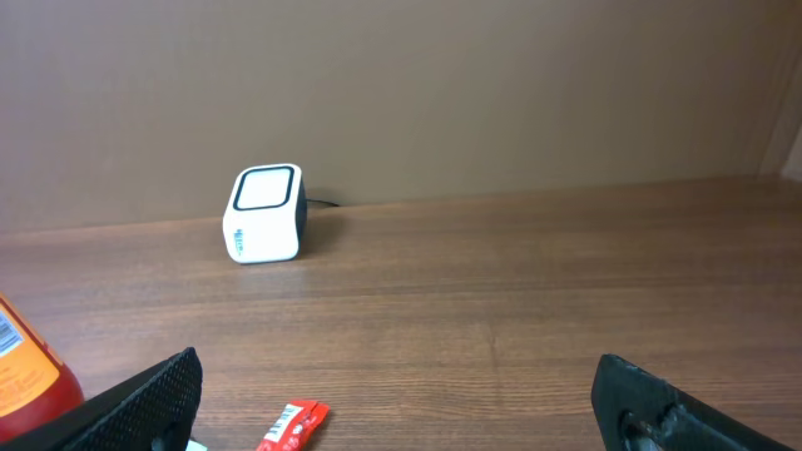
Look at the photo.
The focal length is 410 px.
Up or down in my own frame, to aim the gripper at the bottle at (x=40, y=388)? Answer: down
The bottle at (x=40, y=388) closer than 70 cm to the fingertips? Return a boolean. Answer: true
